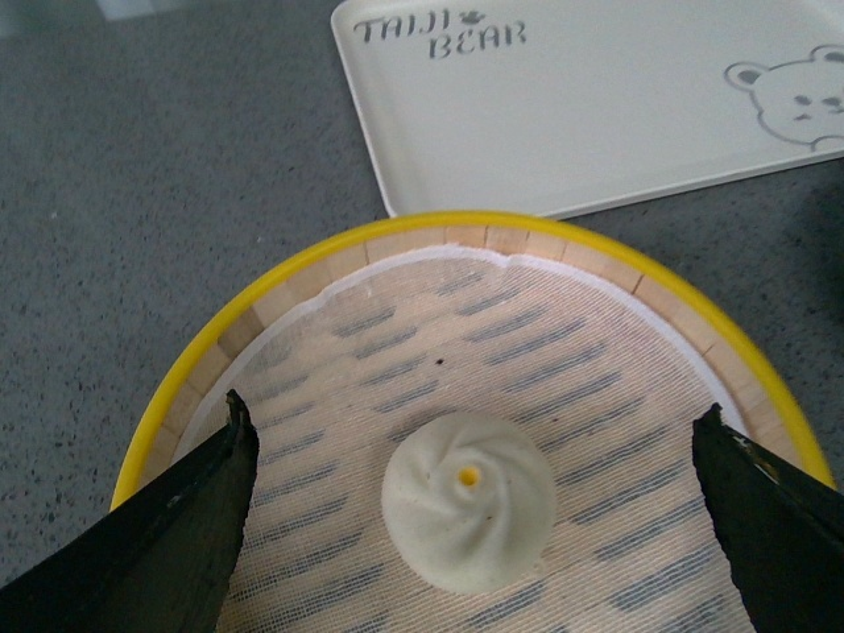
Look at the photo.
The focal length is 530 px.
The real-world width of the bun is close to 0.055 m.
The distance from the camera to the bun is 0.158 m.
